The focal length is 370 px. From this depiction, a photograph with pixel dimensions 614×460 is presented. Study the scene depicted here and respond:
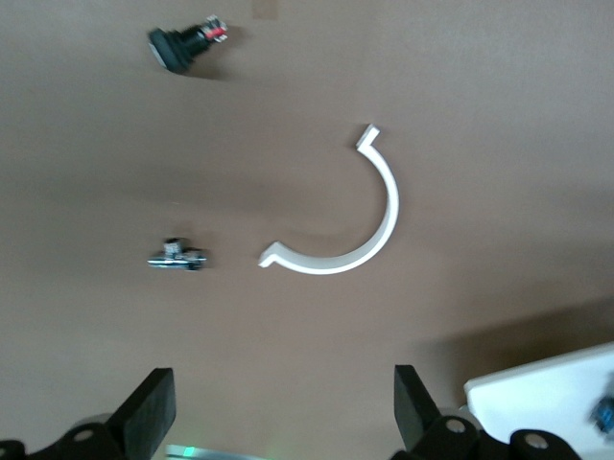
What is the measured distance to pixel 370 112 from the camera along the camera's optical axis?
1.192ft

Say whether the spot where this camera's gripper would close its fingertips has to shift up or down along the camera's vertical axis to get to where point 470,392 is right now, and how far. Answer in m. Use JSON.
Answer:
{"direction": "down", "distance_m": 0.114}

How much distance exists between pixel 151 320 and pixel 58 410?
26.2cm

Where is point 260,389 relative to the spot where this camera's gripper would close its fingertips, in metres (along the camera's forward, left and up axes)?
(0.373, 0.062, -0.164)

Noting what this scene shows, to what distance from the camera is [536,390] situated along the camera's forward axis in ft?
1.334

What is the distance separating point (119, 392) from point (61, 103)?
0.415 m

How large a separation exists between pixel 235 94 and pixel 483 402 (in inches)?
16.74

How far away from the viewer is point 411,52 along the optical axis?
33.9 cm

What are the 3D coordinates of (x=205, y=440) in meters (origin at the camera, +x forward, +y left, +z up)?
(0.594, 0.168, -0.333)

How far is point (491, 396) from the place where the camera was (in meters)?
0.411

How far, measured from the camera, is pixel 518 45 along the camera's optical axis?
33.2 cm

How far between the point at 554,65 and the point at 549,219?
0.519ft

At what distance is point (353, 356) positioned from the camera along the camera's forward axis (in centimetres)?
50.1

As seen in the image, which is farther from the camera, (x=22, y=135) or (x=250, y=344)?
(x=250, y=344)

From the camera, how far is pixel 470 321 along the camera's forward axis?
46.7 cm

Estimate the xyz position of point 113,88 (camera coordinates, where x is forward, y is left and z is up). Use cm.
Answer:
(36.4, 19.4, 14.4)

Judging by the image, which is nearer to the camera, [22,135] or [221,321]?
[22,135]

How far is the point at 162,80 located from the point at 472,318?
445mm

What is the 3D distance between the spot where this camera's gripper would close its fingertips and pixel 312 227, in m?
0.266

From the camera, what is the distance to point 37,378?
548mm

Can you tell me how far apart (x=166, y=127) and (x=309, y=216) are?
0.175 m

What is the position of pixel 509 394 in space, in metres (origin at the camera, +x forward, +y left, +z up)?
(0.410, -0.222, -0.178)

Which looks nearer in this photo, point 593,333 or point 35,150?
point 35,150

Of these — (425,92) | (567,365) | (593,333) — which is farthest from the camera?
(593,333)

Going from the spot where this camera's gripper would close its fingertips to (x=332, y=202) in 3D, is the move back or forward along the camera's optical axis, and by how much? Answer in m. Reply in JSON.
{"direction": "forward", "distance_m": 0.242}

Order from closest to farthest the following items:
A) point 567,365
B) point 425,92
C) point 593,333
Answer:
point 425,92
point 567,365
point 593,333

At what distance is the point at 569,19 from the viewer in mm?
322
